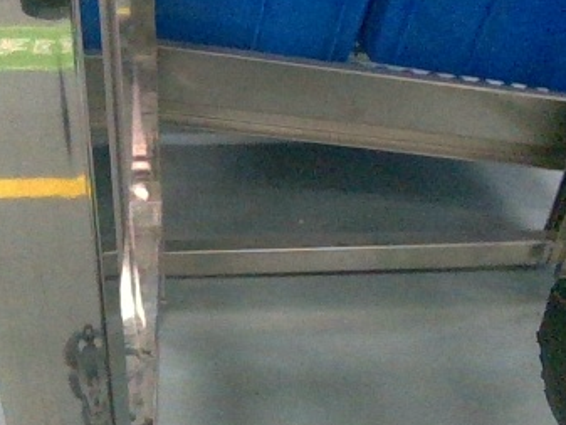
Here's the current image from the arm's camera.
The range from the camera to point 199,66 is eighty centimetres.
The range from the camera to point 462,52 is ninety-one centimetres.
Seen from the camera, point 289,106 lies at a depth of eighty-five centimetres.
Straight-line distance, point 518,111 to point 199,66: forty-two centimetres.
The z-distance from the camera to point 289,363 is eighty-five centimetres.
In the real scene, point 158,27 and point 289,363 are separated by forty-five centimetres, point to point.
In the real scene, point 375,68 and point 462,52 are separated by thirteen centimetres, point to point.
